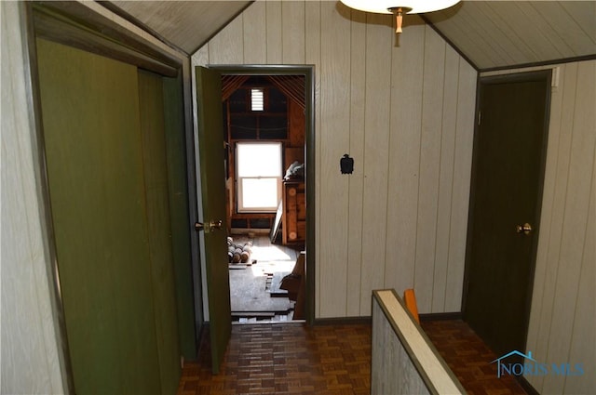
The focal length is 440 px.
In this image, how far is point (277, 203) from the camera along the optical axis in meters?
8.34

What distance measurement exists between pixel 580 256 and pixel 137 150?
2.32 metres

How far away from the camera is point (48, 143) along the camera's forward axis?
1230mm

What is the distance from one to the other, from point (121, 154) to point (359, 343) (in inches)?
95.3

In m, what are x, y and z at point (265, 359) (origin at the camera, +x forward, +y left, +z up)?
(3.21, 0.23, -1.17)

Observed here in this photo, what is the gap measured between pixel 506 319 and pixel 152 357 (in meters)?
2.39

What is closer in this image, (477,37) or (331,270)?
(477,37)

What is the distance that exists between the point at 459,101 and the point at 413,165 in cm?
60

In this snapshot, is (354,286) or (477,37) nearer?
(477,37)

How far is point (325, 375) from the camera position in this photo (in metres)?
3.01

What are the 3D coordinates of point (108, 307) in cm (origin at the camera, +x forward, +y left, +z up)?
(165, 71, -41)

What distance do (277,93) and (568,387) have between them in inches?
254

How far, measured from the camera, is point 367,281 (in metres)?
3.66

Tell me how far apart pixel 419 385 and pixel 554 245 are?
1.59 meters

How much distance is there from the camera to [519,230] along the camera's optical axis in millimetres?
2908

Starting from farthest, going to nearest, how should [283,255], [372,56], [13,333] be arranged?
[283,255] > [372,56] > [13,333]

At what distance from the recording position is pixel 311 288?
3629 millimetres

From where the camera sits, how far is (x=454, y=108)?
3.46 metres

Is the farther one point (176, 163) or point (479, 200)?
point (479, 200)

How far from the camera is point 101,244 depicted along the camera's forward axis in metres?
1.58

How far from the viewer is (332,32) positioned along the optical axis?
3.25 metres

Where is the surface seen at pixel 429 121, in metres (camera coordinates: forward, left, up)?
(3.46, -1.03, 0.60)

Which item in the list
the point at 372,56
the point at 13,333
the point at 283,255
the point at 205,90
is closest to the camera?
the point at 13,333
